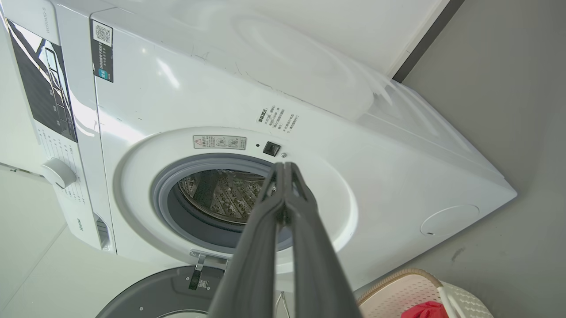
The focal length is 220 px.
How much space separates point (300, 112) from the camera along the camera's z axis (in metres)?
0.277

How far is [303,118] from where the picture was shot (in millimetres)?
283

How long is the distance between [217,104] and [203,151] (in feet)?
0.348

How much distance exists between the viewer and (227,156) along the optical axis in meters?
0.355

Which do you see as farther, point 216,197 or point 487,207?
point 216,197

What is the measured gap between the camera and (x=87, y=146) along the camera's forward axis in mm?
328

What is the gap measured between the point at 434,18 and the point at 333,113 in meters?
0.715

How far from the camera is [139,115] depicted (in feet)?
0.937

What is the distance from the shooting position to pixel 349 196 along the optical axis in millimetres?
400

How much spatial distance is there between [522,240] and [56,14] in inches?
29.84

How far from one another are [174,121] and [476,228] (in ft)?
2.025

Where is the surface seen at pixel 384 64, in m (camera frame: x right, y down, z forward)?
(0.386, -0.345, 0.807)

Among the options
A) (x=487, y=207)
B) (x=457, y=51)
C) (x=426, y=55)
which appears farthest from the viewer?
(x=426, y=55)

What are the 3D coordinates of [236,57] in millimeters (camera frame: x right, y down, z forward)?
(-59, -130, 284)

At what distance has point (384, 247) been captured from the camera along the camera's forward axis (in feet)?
1.628

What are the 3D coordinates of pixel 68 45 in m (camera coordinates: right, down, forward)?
(-0.240, -0.125, 0.232)

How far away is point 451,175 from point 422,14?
25.02 inches

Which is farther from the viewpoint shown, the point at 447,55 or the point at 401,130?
the point at 447,55

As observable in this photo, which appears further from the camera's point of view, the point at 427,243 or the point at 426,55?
the point at 426,55

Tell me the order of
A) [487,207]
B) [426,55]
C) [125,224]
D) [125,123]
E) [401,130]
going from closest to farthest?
[125,123] < [401,130] < [487,207] < [125,224] < [426,55]

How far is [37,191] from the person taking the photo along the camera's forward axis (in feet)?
3.063

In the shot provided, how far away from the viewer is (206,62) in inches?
9.54

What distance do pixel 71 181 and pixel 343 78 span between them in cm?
55.4
